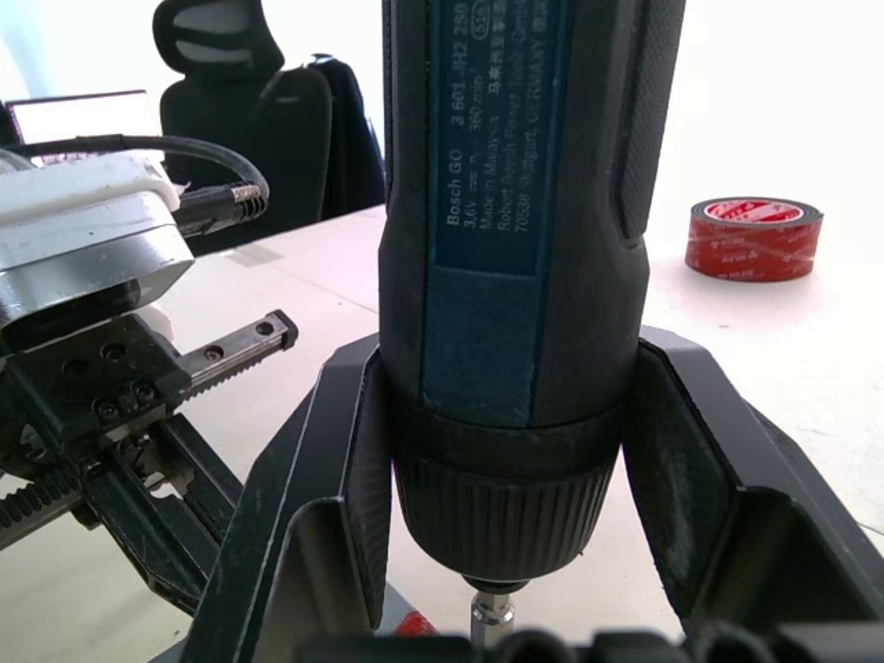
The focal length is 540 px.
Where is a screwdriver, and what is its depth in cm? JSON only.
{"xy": [526, 104], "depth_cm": 5.9}
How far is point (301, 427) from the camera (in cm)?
6.7
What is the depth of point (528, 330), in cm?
6.7
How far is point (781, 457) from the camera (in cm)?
6.0
